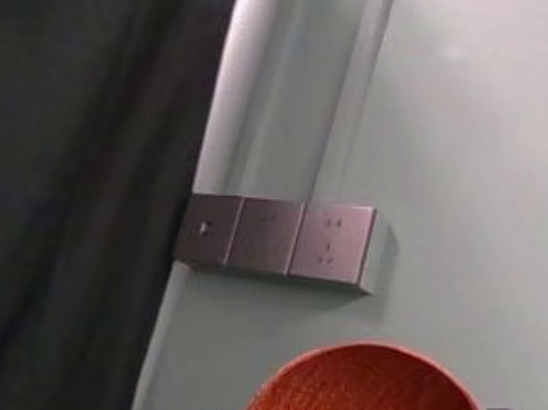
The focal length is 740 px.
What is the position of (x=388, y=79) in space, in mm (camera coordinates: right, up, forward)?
(138, 151, 880)

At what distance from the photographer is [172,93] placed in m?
0.954

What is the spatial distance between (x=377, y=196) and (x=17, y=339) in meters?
0.421

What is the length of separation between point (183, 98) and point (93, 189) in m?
0.177

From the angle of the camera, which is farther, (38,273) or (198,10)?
(198,10)

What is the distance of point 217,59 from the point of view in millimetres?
1010

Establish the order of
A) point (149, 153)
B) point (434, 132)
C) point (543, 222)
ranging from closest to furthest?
point (543, 222)
point (434, 132)
point (149, 153)

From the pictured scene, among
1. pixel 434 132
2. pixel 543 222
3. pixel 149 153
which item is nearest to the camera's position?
pixel 543 222

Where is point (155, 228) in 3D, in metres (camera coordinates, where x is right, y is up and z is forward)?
(-0.146, -0.028, 0.927)

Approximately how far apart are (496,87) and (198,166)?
40.1cm

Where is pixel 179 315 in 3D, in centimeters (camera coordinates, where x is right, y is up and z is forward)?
(-11.6, -13.6, 93.7)

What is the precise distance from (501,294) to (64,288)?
0.473m

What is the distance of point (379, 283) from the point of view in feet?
2.598

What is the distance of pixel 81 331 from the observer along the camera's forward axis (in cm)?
86.3

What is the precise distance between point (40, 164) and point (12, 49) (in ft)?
0.424

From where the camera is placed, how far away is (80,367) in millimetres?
865

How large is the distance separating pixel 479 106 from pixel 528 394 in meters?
0.309

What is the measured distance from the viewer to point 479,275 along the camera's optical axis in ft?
2.401

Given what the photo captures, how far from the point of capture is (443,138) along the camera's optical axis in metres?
0.810

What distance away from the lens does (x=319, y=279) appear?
79.1cm

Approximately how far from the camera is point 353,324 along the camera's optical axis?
79.3 centimetres

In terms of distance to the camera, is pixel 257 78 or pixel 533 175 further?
pixel 257 78
